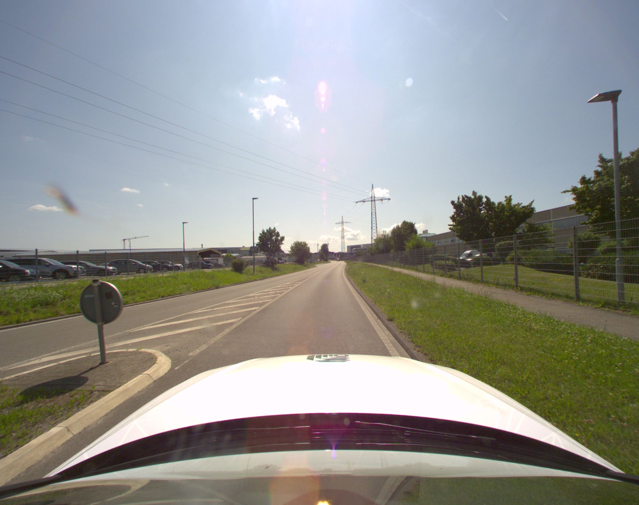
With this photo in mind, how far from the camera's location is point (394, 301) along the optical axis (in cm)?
775

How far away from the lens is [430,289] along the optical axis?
9.74m

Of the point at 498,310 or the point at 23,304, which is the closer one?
the point at 498,310

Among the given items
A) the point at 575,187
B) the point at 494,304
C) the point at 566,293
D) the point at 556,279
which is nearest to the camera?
the point at 494,304

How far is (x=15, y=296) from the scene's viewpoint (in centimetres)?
776

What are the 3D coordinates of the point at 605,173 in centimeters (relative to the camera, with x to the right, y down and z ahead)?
(1957, -533, 1737)

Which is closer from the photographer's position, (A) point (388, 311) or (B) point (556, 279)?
(A) point (388, 311)

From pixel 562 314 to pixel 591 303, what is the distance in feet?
5.21

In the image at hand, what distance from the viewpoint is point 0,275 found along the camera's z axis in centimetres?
1576

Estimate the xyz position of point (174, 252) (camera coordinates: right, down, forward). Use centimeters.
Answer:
(-3294, 2, 5899)

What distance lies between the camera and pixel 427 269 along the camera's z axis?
67.3 ft

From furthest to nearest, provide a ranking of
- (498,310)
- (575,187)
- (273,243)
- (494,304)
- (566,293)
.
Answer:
(273,243), (575,187), (566,293), (494,304), (498,310)

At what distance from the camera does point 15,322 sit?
666 centimetres

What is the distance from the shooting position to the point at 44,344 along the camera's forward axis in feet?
16.9

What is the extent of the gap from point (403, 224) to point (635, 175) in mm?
41291

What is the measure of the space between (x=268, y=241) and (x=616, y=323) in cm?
3979

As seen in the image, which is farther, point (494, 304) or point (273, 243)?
point (273, 243)

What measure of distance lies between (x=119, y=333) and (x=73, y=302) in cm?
415

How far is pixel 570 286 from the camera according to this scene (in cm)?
849

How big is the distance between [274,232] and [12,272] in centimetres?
2944

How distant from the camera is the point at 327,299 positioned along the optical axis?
31.9 feet

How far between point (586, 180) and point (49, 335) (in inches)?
1039

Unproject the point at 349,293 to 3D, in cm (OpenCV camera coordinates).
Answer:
(132, 180, 1130)
